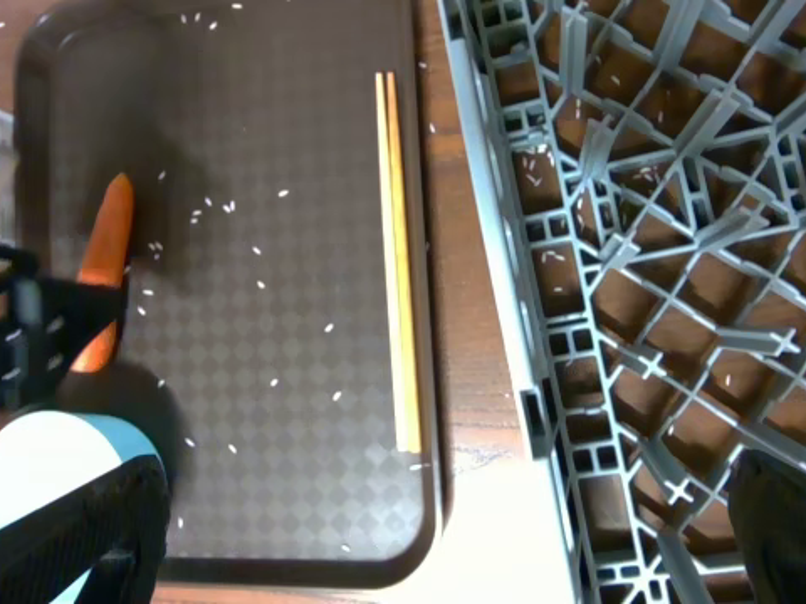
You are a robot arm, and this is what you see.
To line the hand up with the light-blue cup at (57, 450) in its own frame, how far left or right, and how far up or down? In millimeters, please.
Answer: The sideways and vertical offset from the gripper's axis to the light-blue cup at (57, 450) is 248mm to the left and 154mm down.
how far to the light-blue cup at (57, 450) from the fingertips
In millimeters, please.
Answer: The gap from the gripper tips to the light-blue cup at (57, 450) is around 350mm.
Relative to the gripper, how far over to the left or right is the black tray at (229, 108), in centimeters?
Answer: Relative to the jaws, the side-to-side position of the black tray at (229, 108) is 15.6cm to the left.
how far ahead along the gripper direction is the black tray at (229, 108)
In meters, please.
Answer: Along the gripper's pointing direction, the black tray at (229, 108) lies ahead of the fingertips by 0.321m.
